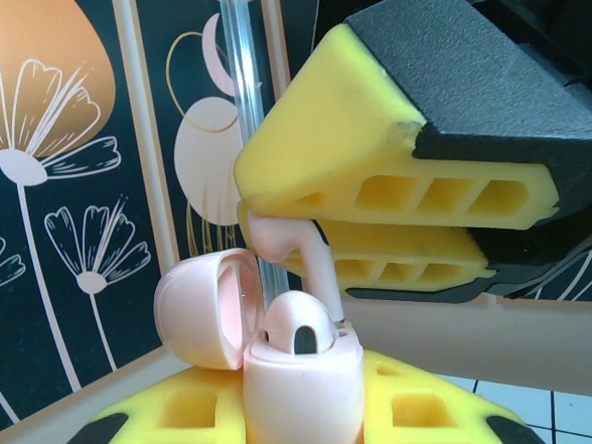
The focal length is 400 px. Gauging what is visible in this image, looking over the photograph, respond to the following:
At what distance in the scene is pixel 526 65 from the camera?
76 millimetres

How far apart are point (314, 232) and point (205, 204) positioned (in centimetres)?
68.3

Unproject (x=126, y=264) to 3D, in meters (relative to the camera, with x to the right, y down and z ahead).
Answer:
(-0.255, 0.064, 0.600)

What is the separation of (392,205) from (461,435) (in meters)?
0.042

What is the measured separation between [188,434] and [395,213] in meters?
0.054

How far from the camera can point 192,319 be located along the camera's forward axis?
6.8 cm

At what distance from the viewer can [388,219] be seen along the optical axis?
83mm

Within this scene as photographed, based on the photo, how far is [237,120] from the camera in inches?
32.79

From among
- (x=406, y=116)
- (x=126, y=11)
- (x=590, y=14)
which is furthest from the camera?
(x=126, y=11)

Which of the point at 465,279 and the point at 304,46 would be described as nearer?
the point at 465,279

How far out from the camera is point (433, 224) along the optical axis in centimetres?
8.4

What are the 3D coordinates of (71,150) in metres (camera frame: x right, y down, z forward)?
(-0.305, -0.097, 0.542)

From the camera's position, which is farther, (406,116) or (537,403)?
(537,403)

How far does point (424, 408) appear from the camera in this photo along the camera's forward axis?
2.70 inches

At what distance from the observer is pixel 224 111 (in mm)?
799

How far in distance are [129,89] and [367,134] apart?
645 mm

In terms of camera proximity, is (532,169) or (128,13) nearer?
(532,169)

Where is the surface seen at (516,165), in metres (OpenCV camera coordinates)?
(0.039, -0.010, 0.070)

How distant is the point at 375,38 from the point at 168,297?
2.47 inches

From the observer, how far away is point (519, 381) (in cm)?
64.9

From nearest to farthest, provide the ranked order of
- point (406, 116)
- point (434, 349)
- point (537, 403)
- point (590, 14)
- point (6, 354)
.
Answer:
point (406, 116) → point (590, 14) → point (6, 354) → point (537, 403) → point (434, 349)

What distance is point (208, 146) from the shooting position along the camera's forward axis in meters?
0.761

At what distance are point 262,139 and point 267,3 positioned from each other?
0.825 meters
